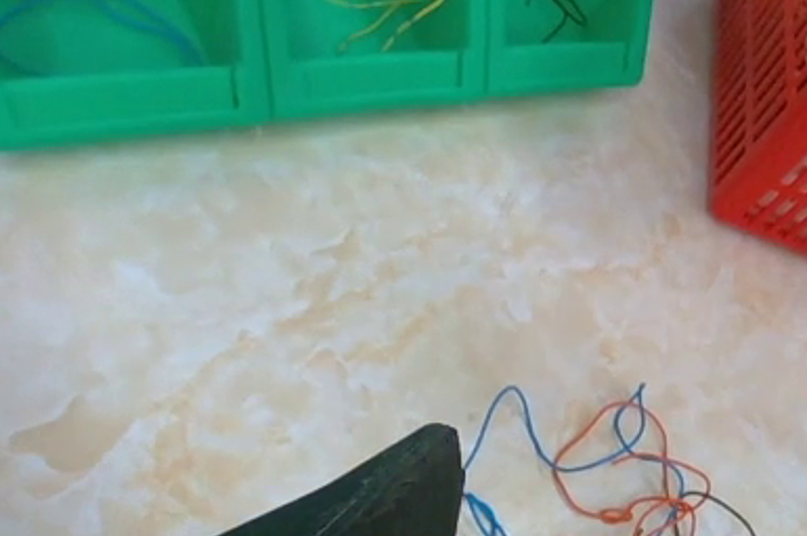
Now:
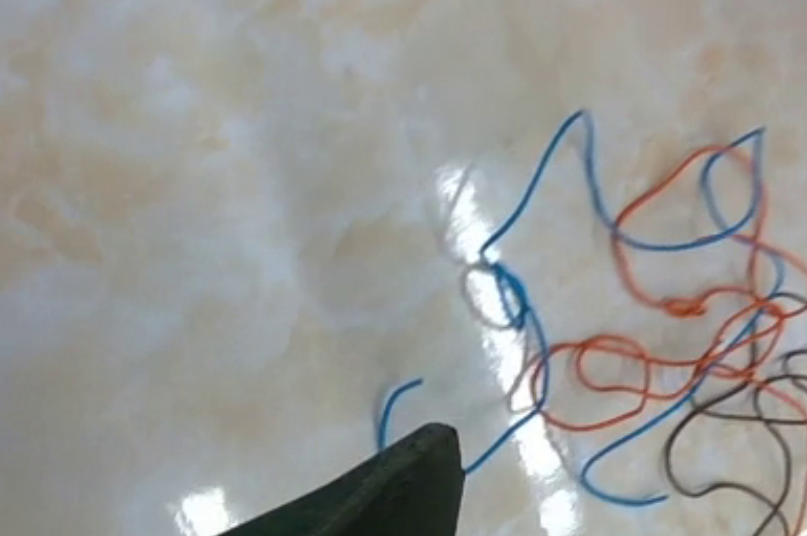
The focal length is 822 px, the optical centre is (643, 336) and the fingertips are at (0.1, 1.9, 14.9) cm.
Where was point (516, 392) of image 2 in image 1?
out of view
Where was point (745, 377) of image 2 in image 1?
out of view
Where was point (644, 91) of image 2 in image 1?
[562, 374]
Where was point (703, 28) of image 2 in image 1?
[597, 330]
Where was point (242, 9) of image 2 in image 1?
[299, 361]
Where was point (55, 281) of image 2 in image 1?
[188, 530]
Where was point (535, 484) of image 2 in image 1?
out of view
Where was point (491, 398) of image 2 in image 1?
out of view
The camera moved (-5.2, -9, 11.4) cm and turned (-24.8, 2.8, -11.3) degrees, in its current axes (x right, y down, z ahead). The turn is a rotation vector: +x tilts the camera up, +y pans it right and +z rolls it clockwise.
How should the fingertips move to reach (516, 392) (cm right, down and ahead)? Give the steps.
Same point in image 1: out of view, so can't triangulate
Depth by eye ≈ 28.4 cm
Right of the camera = (x − centre x) × depth / focal length = (516 − 643) × 28.4 / 822 = -4.4 cm
Down from the camera = (y − centre y) × depth / focal length = (392 − 336) × 28.4 / 822 = 1.9 cm
Offset = (right, down, depth) − fingertips = (-4.4, 1.9, 28.4) − (0.1, 1.9, 14.9) = (-4.5, 0.0, 13.5) cm
If I closed now, would that point be between the fingertips? no
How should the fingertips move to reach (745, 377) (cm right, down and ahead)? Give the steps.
Same point in image 1: out of view, so can't triangulate
Depth by eye ≈ 34.1 cm
Right of the camera = (x − centre x) × depth / focal length = (745 − 643) × 34.1 / 822 = 4.2 cm
Down from the camera = (y − centre y) × depth / focal length = (377 − 336) × 34.1 / 822 = 1.7 cm
Offset = (right, down, depth) − fingertips = (4.2, 1.7, 34.1) − (0.1, 1.9, 14.9) = (4.1, -0.2, 19.2) cm
If I closed now, would that point be between the fingertips? no
